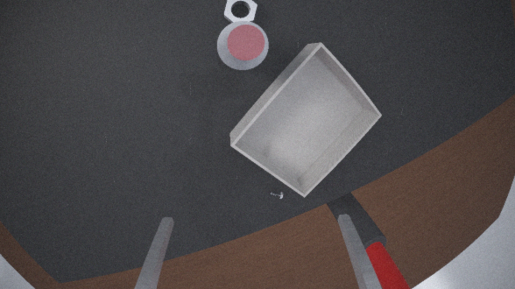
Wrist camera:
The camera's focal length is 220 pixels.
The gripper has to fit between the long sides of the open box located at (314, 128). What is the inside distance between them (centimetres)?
13.7
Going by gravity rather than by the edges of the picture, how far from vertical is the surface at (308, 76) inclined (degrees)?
90
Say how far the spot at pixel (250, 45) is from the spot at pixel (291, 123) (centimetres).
18.6
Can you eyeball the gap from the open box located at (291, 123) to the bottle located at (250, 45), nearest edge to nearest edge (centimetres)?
4.3
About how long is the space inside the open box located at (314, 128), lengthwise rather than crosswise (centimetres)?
16.9
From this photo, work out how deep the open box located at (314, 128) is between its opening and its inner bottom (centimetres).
4.6
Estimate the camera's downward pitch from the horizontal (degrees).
67
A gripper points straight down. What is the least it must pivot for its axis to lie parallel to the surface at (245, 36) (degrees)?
90
